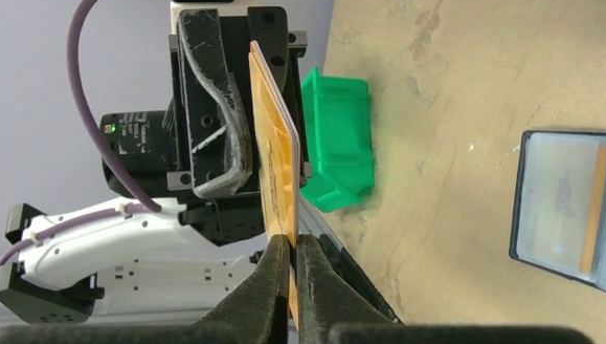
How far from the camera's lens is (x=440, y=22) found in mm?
479

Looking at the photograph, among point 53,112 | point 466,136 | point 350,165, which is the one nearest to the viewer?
point 466,136

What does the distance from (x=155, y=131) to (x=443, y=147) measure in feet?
0.944

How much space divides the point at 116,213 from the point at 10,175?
0.467m

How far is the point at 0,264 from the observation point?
0.424 meters

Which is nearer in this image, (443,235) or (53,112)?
(443,235)

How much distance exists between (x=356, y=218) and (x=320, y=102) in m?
0.176

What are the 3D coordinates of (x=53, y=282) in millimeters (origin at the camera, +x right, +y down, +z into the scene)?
(-240, 106, 429)

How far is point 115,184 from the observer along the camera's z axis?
0.325 metres

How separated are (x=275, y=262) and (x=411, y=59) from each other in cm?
46.3

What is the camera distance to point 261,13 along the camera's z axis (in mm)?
251

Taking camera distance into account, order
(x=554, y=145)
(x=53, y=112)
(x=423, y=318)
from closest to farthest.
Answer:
(x=554, y=145), (x=423, y=318), (x=53, y=112)

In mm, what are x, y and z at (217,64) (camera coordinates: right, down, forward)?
(-42, -52, 224)

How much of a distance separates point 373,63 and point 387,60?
39 millimetres

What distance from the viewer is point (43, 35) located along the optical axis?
0.694 meters

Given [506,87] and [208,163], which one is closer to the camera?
[208,163]

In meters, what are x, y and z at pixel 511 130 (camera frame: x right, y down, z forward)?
(0.174, -0.034, 0.381)

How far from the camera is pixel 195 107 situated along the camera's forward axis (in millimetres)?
239

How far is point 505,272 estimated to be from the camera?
38.0 centimetres

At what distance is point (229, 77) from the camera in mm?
215

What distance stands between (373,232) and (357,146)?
0.378 ft

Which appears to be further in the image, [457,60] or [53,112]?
[53,112]

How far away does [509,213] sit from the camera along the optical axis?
38.0 cm
